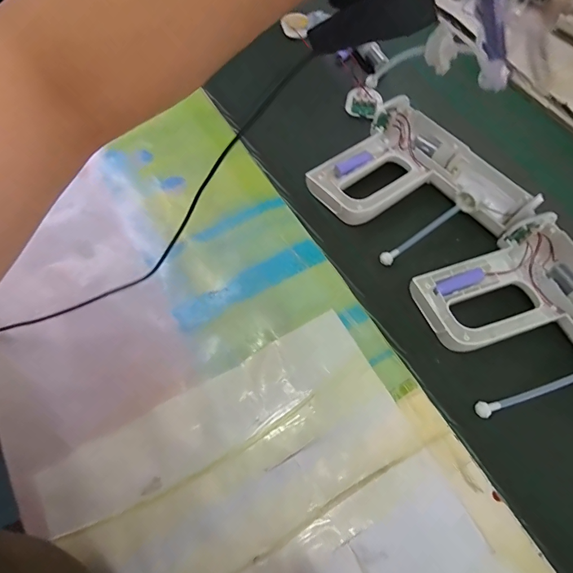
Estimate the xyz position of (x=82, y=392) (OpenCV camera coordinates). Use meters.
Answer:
(-0.189, 0.098, 0.354)

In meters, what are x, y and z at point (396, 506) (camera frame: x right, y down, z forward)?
(0.092, 0.183, 0.318)

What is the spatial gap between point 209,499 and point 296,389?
11.6 centimetres

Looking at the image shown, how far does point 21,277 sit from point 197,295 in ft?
0.652

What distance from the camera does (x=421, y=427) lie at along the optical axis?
344 millimetres

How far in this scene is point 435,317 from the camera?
1.269 feet

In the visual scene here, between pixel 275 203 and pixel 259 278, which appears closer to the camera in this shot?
pixel 259 278

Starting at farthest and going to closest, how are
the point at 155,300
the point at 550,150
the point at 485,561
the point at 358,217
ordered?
the point at 550,150
the point at 358,217
the point at 155,300
the point at 485,561

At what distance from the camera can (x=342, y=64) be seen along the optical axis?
1.931 feet

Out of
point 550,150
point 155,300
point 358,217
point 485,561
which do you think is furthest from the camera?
point 550,150

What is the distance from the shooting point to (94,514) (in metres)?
0.311

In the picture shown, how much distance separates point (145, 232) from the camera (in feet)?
1.498

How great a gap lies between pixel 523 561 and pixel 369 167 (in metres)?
0.407

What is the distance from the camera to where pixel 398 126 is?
1.624 feet

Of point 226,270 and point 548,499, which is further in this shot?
point 548,499

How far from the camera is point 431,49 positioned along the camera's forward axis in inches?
14.71

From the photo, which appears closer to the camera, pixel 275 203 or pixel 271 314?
pixel 271 314

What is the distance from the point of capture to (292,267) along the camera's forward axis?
0.409 m

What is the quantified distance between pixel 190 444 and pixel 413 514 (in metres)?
0.197

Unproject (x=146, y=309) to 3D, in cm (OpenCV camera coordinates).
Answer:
(-14.4, 2.4, 39.5)

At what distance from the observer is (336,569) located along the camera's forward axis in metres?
0.298

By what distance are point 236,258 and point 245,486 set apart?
0.727ft

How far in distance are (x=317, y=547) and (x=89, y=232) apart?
1.281 feet
